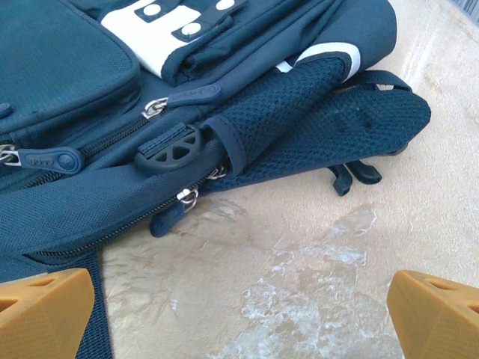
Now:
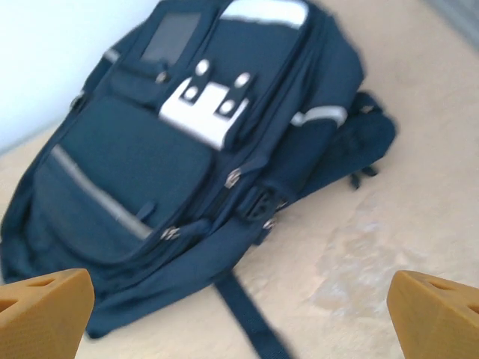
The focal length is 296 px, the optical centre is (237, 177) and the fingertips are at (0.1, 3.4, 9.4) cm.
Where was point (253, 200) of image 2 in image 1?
[170, 141]
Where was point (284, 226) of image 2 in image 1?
[214, 219]
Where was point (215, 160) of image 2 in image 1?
[142, 82]
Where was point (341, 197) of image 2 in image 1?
[316, 200]
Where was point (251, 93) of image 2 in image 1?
[232, 19]
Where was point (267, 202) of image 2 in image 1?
[191, 146]
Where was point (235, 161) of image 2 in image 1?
[172, 92]
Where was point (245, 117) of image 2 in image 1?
[211, 39]
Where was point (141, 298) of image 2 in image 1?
out of view
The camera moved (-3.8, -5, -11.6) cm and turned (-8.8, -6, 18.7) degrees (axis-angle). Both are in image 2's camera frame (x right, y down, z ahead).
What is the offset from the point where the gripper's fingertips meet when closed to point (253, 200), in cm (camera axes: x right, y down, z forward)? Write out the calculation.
In image 1: (170, 141)
Lens distortion: small
Corrected for the turn = (170, 141) rotated by (8.8, 6, -18.7) degrees = (185, 114)
Shift in y = 114 − 200 = -86 px
Pixels from centre = 114 − 177 = -63 px
Depth = (focal length × move down − pixels from centre × move ahead) ÷ shift = (296 × (-5) − (-63) × (-11.6)) ÷ (-86) = (-1480 − 730.8) ÷ (-86) = -2210.8 ÷ (-86) = 25.7 cm
Right of the camera = (x − centre x) × depth ÷ focal length = (253 − 237) × 25.7 ÷ 296 = 1.4 cm
Down from the camera = (y − centre y) × depth ÷ focal length = (200 − 177) × 25.7 ÷ 296 = 2.0 cm
From the fingertips = (right, down, depth) − fingertips = (1.4, 2.0, 25.7) − (0.1, 3.4, 9.4) = (1.3, -1.4, 16.3) cm
Between the fingers? no
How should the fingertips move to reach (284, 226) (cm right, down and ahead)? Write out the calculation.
In image 1: (214, 219)
Lens distortion: small
Corrected for the turn = (214, 219) rotated by (8.8, 6, -18.7) degrees = (252, 174)
Shift in y = 174 − 226 = -52 px
Pixels from centre = 174 − 177 = -3 px
Depth = (focal length × move down − pixels from centre × move ahead) ÷ shift = (296 × (-5) − (-3) × (-11.6)) ÷ (-52) = (-1480 − 34.8) ÷ (-52) = -1514.8 ÷ (-52) = 29.1 cm
Right of the camera = (x − centre x) × depth ÷ focal length = (284 − 237) × 29.1 ÷ 296 = 4.6 cm
Down from the camera = (y − centre y) × depth ÷ focal length = (226 − 177) × 29.1 ÷ 296 = 4.8 cm
From the fingertips = (right, down, depth) − fingertips = (4.6, 4.8, 29.1) − (0.1, 3.4, 9.4) = (4.5, 1.4, 19.7) cm
Between the fingers? no
